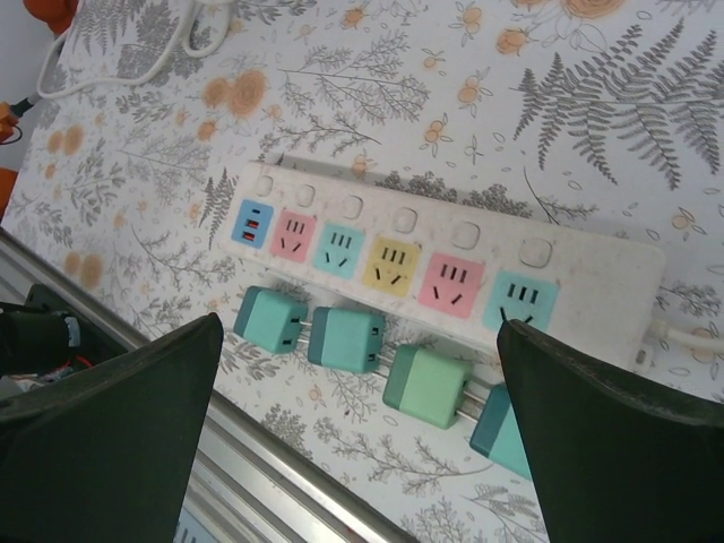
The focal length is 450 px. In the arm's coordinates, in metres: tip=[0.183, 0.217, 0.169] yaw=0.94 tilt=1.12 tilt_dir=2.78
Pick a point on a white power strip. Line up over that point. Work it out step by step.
White power strip: pixel (448, 266)
Spot straight below the gripper: (466, 337)
Gap right in the image ≈ -0.008 m
Gap up in the image ≈ 0.042 m
Image right, in the arm's axes = (cos(yaw), sin(yaw)) = (cos(0.94), sin(0.94)) = (0.590, 0.808)
Image up, in the arm's axes = (-sin(yaw), cos(yaw)) = (-0.808, 0.590)
Move = gap right × image right + gap up × image up = -0.008 × (0.590, 0.808) + 0.042 × (-0.808, 0.590) = (-0.039, 0.018) m
Goal = tip + move = (0.183, 0.217) + (-0.039, 0.018) = (0.144, 0.235) m
Length of the move = √((-0.039)² + 0.018²) = 0.043 m
Lined up before moving (within 0.02 m)? 0.043 ≥ 0.02, so no
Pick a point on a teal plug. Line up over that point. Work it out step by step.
Teal plug: pixel (269, 317)
Spot straight below the gripper: (466, 337)
Gap right in the image ≈ -0.148 m
Gap up in the image ≈ 0.017 m
Image right, in the arm's axes = (cos(yaw), sin(yaw)) = (cos(0.94), sin(0.94)) = (0.590, 0.808)
Image up, in the arm's axes = (-sin(yaw), cos(yaw)) = (-0.808, 0.590)
Move = gap right × image right + gap up × image up = -0.148 × (0.590, 0.808) + 0.017 × (-0.808, 0.590) = (-0.101, -0.110) m
Goal = tip + move = (0.183, 0.217) + (-0.101, -0.110) = (0.082, 0.107) m
Length of the move = √((-0.101)² + (-0.110)²) = 0.149 m
Lined up before moving (within 0.02 m)? 0.149 ≥ 0.02, so no
